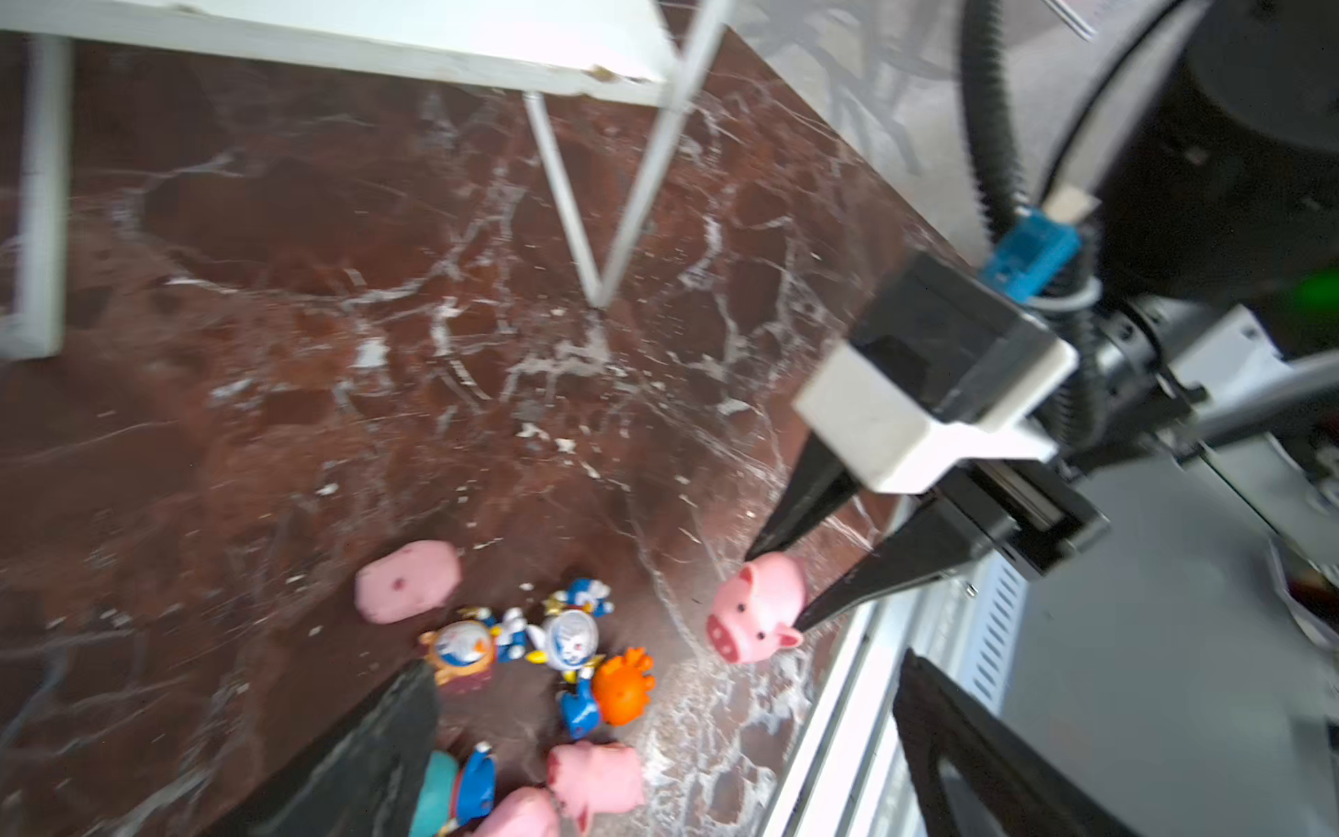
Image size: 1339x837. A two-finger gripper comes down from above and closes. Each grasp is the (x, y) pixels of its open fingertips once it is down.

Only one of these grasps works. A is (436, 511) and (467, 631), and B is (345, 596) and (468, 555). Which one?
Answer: B

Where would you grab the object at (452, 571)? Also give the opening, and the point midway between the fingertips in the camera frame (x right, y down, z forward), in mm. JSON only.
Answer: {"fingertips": [[404, 531], [419, 640]], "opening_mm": 52, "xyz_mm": [-130, 80, 239]}

